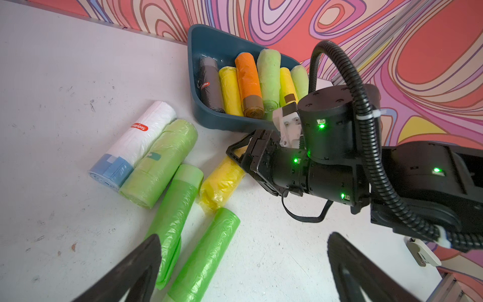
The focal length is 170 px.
wrist-cam end effector alignment to the bright green rolls seen at x=206, y=251: 49 millimetres to the left, then 132 millimetres down
the white roll seen at x=140, y=140 offset from gripper (L/R): 151 millimetres to the left
the box seen at x=208, y=118 sideways correction: 62 millimetres to the left
sideways alignment to the pale green roll seen at x=160, y=159: 118 millimetres to the left
L/R offset from the jaws to the yellow roll seen at x=222, y=182: 32 millimetres to the left
